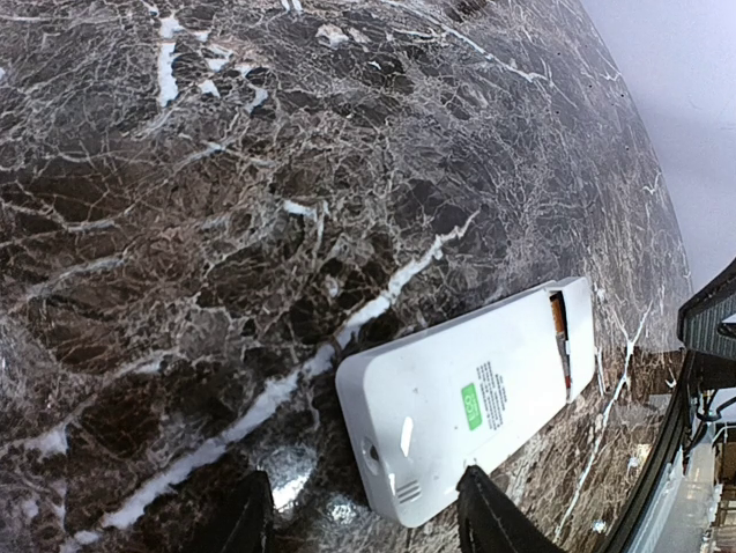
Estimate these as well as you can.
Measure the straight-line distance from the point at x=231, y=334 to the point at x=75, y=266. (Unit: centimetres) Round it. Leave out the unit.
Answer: 4
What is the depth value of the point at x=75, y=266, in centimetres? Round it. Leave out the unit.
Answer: 8
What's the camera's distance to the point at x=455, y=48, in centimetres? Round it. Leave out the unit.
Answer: 20
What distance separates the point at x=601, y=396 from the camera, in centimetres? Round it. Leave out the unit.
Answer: 22
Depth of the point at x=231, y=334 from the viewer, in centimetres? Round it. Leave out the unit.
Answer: 10
